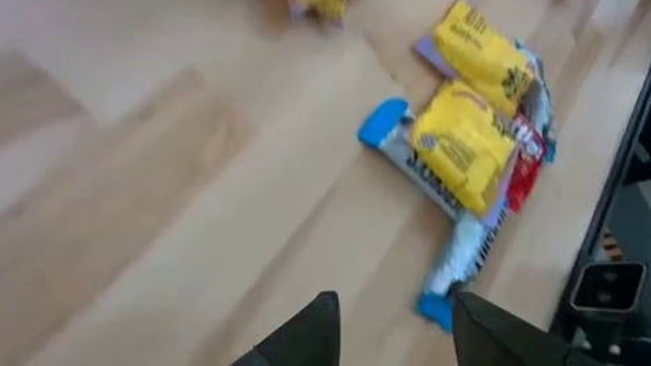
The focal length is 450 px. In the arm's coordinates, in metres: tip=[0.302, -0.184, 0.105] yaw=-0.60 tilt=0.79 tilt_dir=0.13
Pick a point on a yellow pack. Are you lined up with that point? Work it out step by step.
Yellow pack: pixel (461, 141)
Spot straight below the gripper: (235, 305)
Error right in the image ≈ 0.114 m
Error up in the image ≈ 0.089 m
Image right, in the arm's axes = (cos(yaw), sin(yaw)) = (cos(-0.60), sin(-0.60)) = (0.825, -0.565)
Image up, in the arm's axes = (-sin(yaw), cos(yaw)) = (0.565, 0.825)
Move = error right × image right + error up × image up = 0.114 × (0.825, -0.565) + 0.089 × (0.565, 0.825) = (0.144, 0.009) m
Goal = tip + move = (0.302, -0.184) + (0.144, 0.009) = (0.446, -0.175) m
Length of the move = √(0.144² + 0.009²) = 0.144 m
Lined up (within 0.02 m)? 0.144 ≥ 0.02, so no
